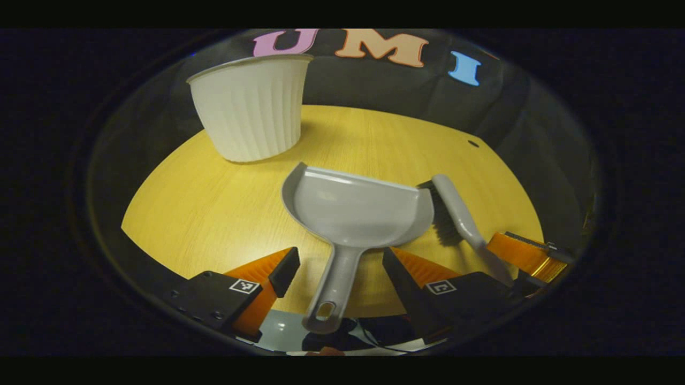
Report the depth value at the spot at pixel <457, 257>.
171 millimetres.
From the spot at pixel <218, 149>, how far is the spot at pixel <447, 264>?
400 millimetres.
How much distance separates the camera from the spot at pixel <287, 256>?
122 millimetres.
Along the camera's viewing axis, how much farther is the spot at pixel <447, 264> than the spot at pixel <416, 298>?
96 millimetres.
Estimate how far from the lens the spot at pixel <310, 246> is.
177 millimetres.
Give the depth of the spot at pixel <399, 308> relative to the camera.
132 millimetres.
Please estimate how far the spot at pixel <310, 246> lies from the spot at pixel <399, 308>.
127 millimetres.
